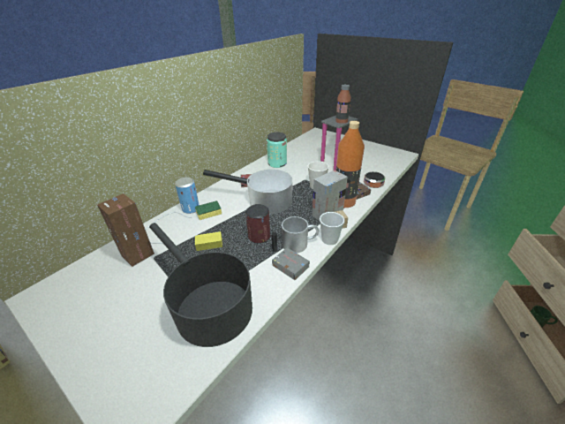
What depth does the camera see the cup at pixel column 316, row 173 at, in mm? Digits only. 1169
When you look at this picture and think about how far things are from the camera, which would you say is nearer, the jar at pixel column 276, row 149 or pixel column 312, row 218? pixel column 312, row 218
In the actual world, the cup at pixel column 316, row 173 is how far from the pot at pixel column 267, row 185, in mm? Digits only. 205
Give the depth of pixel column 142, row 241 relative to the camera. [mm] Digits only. 892
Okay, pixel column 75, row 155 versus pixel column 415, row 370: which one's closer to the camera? pixel column 75, row 155
